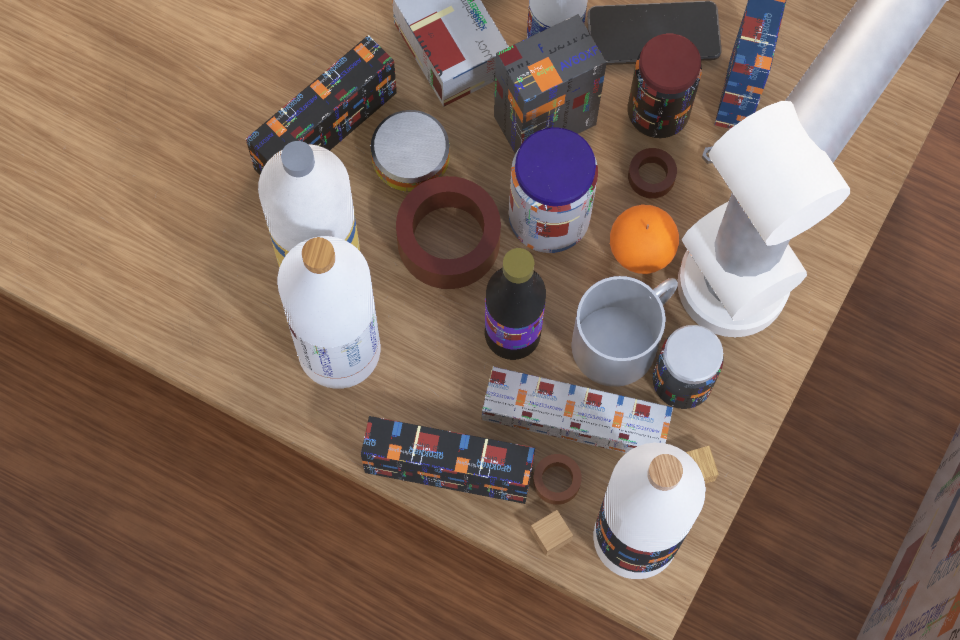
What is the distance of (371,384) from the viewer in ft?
6.729

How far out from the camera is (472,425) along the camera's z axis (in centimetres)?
203.9

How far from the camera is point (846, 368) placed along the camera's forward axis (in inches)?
109.51

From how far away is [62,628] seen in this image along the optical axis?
8.739ft

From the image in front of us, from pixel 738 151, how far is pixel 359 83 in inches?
19.16

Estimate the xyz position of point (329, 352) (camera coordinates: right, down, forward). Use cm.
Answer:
(-14.9, 3.2, 191.8)

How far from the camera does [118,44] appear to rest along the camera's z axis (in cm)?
216.4

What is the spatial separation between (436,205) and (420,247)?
0.072 m

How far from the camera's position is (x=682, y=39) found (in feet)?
6.649

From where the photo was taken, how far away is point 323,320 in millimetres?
1824

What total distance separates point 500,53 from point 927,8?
1.412 ft

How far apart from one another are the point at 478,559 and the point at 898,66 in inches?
44.08

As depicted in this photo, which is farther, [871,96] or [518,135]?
[518,135]

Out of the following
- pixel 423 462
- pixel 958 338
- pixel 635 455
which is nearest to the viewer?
pixel 635 455

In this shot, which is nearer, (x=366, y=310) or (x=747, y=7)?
(x=366, y=310)

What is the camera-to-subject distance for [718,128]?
7.021 feet

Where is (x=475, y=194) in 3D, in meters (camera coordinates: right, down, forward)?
(-0.005, -0.133, 2.064)
